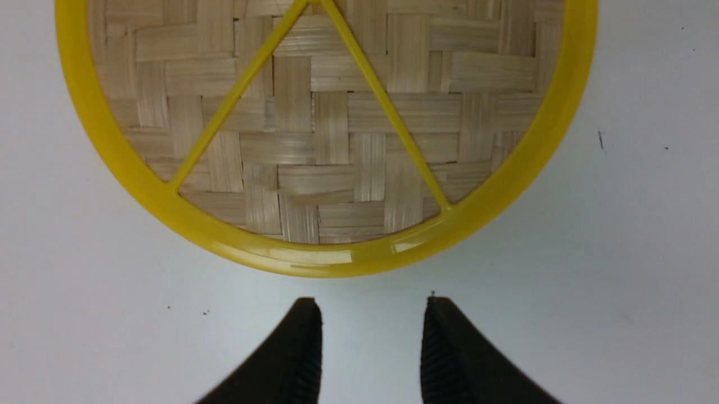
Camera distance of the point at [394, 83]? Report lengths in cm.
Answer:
19.1 cm.
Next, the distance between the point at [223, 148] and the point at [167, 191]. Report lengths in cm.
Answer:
I'd say 3.1 cm.
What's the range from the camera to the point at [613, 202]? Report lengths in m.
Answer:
The point at [613, 202] sits about 0.220 m away.
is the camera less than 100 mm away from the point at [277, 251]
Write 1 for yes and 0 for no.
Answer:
0
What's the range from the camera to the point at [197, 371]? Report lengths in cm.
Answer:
Estimated at 22.4 cm.
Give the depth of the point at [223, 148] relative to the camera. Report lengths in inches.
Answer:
7.9 in, roughly.
